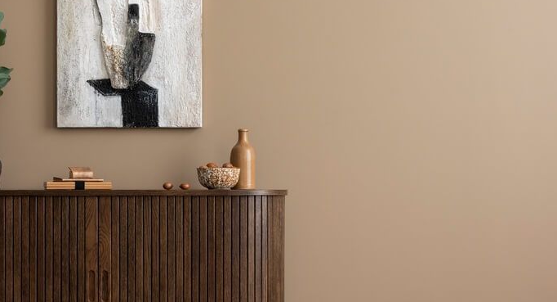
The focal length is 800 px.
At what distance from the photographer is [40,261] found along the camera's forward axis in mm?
2588

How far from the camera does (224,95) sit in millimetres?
3046

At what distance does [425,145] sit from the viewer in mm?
3076

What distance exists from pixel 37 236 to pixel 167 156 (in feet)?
2.05

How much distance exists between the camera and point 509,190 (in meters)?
3.09

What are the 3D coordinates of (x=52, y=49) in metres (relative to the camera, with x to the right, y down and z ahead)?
(-0.86, -0.39, 3.02)

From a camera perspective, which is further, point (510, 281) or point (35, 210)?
point (510, 281)

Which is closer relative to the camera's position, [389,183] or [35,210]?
[35,210]

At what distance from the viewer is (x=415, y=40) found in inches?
122

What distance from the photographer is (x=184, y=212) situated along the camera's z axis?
8.65ft

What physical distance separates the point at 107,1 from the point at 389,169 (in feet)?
4.08

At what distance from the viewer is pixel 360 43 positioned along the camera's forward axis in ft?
10.1

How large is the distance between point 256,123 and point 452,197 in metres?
0.79

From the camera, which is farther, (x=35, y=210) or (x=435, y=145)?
(x=435, y=145)

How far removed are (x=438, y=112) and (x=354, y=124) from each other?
325 millimetres

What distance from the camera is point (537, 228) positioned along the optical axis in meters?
3.08

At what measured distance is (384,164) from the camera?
306 cm

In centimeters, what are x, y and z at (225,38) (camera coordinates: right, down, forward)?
(-20, -43, 306)

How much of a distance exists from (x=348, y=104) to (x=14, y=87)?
127 centimetres

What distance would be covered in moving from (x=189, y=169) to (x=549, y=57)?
1.43m

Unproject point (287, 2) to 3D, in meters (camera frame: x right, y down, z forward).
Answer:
(0.03, -0.57, 3.08)
